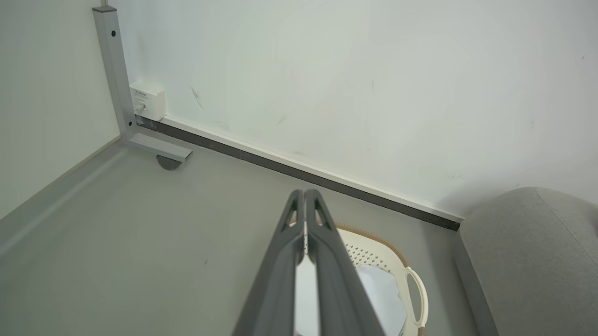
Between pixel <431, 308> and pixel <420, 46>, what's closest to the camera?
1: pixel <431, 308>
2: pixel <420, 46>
2: pixel <420, 46>
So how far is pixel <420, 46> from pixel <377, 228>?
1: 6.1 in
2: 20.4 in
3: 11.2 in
2: 20.4 in
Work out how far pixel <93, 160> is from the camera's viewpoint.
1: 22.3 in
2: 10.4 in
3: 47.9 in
1: 22.3 in
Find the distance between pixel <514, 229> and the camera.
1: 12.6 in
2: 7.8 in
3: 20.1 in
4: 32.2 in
3: 20.1 in
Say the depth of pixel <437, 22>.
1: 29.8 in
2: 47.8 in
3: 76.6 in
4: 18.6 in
4: 18.6 in
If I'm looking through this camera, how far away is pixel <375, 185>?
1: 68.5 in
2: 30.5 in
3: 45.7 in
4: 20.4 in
2: 30.5 in
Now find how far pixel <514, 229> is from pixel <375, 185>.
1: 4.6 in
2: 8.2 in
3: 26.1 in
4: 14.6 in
4: 14.6 in
